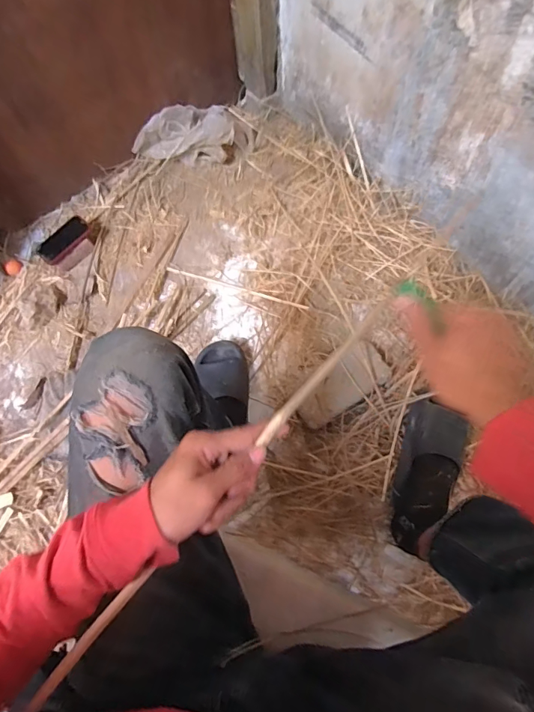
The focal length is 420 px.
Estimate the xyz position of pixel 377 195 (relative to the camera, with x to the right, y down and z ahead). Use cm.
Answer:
(26.3, -38.0, 102.1)

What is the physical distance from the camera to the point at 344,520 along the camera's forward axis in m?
0.806

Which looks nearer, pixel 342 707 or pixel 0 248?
pixel 342 707

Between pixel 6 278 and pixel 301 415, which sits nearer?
pixel 301 415

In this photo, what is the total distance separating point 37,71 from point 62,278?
422mm

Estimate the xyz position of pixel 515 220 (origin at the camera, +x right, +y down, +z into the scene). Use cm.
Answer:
(45.7, -24.7, 78.1)

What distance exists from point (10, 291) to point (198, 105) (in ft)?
2.266

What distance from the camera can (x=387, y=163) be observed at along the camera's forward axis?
977 mm

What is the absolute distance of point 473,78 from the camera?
0.698 metres

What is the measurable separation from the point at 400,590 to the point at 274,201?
2.992ft

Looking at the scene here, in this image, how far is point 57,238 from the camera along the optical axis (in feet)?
3.418

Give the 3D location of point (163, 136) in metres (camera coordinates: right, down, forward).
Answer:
(-0.270, -0.572, 1.134)

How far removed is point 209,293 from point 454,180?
1.895 feet

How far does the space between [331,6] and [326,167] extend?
29.9 centimetres

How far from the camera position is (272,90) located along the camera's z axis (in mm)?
1147

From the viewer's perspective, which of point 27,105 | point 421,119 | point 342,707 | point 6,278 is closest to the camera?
point 342,707

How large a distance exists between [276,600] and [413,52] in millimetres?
927

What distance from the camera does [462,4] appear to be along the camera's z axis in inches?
25.62

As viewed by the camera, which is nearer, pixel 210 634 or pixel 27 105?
pixel 210 634

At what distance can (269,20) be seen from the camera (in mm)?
994

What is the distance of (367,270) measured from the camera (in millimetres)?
1003

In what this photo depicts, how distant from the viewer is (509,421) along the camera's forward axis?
33.0 centimetres

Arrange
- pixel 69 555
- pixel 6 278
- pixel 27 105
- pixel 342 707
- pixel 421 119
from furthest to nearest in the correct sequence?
pixel 6 278, pixel 27 105, pixel 421 119, pixel 342 707, pixel 69 555
